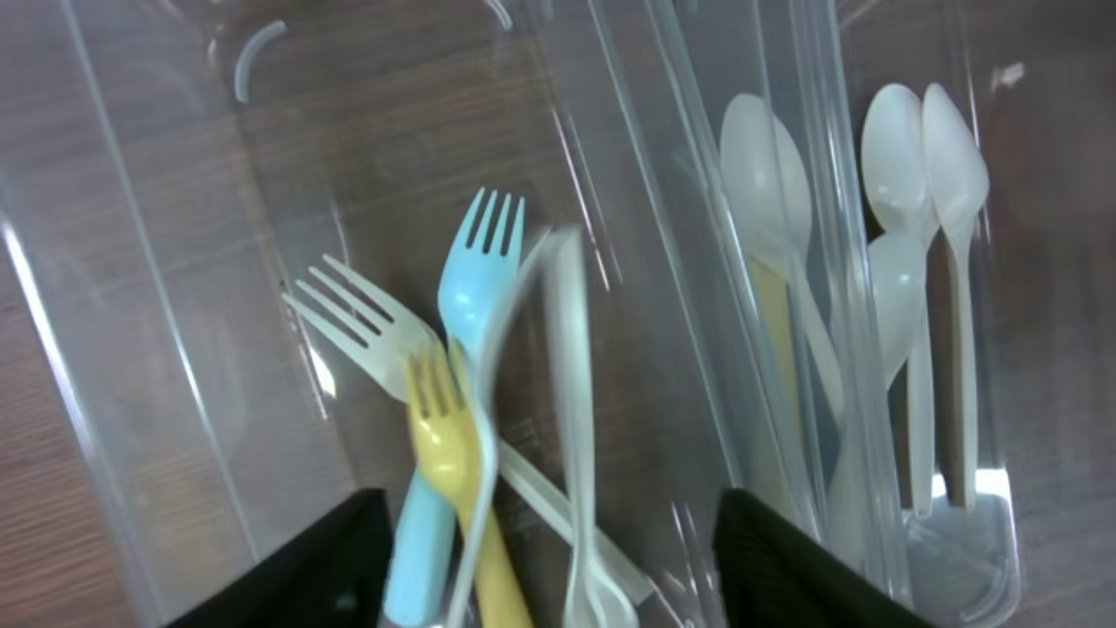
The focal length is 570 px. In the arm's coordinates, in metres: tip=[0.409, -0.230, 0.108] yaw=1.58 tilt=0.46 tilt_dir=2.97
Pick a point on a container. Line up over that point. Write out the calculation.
Container: pixel (276, 133)
Where the gripper would land: (528, 404)
Offset right in the image ≈ -0.090 m
Offset up in the image ≈ 0.097 m
Image right, in the arm's axes = (cos(yaw), sin(yaw)) = (cos(1.58), sin(1.58)) = (-0.009, 1.000)
Image up, in the arm's axes = (-sin(yaw), cos(yaw)) = (-1.000, -0.009)
Move = offset right * image right + offset up * image up = -0.090 * (-0.009, 1.000) + 0.097 * (-1.000, -0.009) = (-0.096, -0.091) m
Goal = tip + move = (0.409, -0.230) + (-0.096, -0.091) = (0.313, -0.321) m
Length of the move = sqrt((-0.096)^2 + (-0.091)^2) = 0.132 m
Lined up before the move (within 0.02 m)? 0.132 >= 0.02, so no
